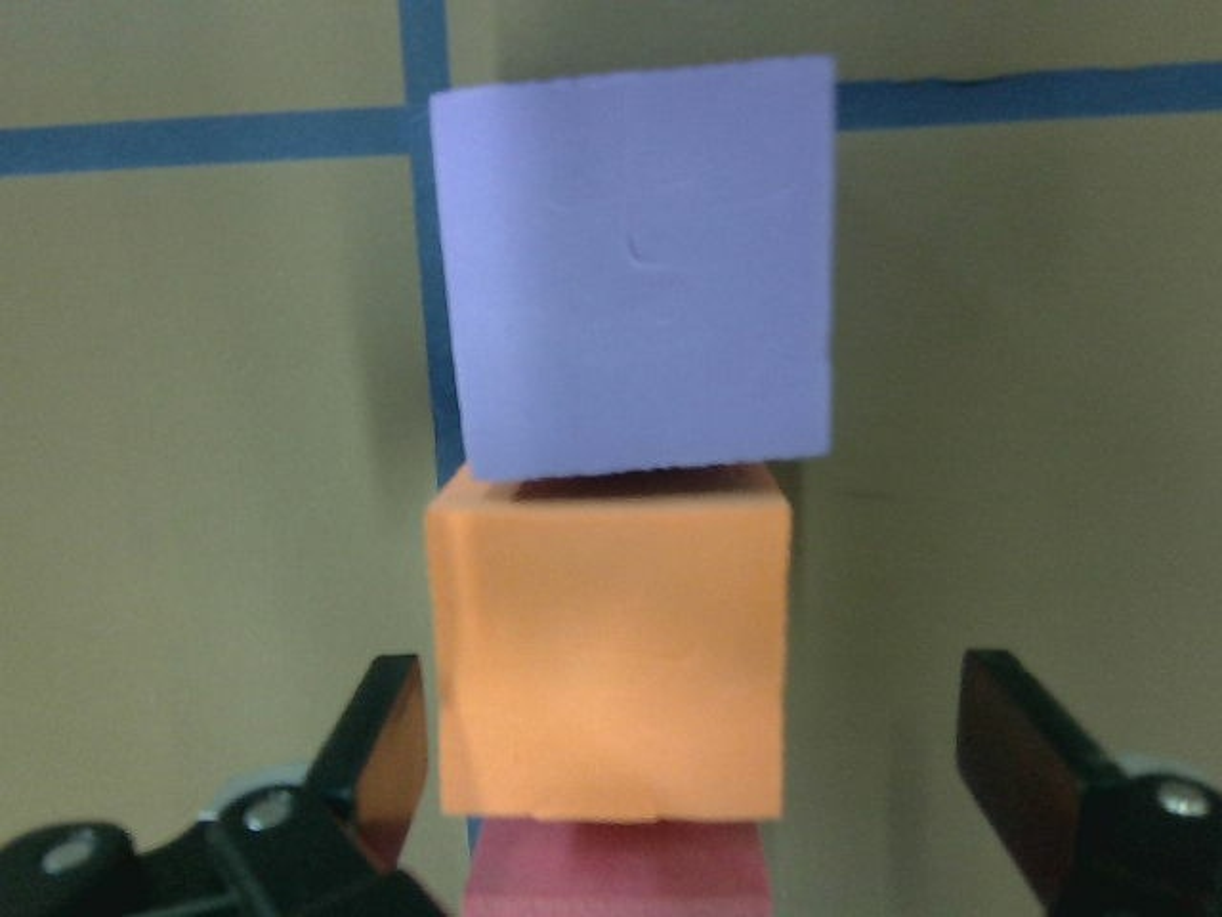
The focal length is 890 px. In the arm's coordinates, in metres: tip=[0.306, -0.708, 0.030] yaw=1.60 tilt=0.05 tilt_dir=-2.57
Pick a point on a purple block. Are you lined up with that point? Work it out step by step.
Purple block: at (638, 218)
Where the gripper would land: (691, 672)
Offset right in the image ≈ -0.007 m
Offset up in the image ≈ 0.074 m
Image right, in the arm's axes = (cos(yaw), sin(yaw)) = (cos(1.60), sin(1.60)) = (-0.029, 1.000)
Image up, in the arm's axes = (-sin(yaw), cos(yaw)) = (-1.000, -0.029)
Move = offset right · image right + offset up · image up = -0.007 · (-0.029, 1.000) + 0.074 · (-1.000, -0.029) = (-0.074, -0.009) m
New position = tip + move = (0.306, -0.708) + (-0.074, -0.009) = (0.232, -0.717) m
Length of the move = √((-0.074)² + (-0.009)²) = 0.075 m
Lined up (within 0.02 m)? 0.075 ≥ 0.02, so no
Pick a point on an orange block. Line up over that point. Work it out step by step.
Orange block: at (608, 625)
Where the gripper would land: (691, 672)
Offset right in the image ≈ -0.012 m
Offset up in the image ≈ 0.021 m
Image right, in the arm's axes = (cos(yaw), sin(yaw)) = (cos(1.60), sin(1.60)) = (-0.029, 1.000)
Image up, in the arm's axes = (-sin(yaw), cos(yaw)) = (-1.000, -0.029)
Move = offset right · image right + offset up · image up = -0.012 · (-0.029, 1.000) + 0.021 · (-1.000, -0.029) = (-0.021, -0.013) m
New position = tip + move = (0.306, -0.708) + (-0.021, -0.013) = (0.285, -0.721) m
Length of the move = √((-0.021)² + (-0.013)²) = 0.025 m
Lined up already (within 0.02 m)? 0.025 ≥ 0.02, so no
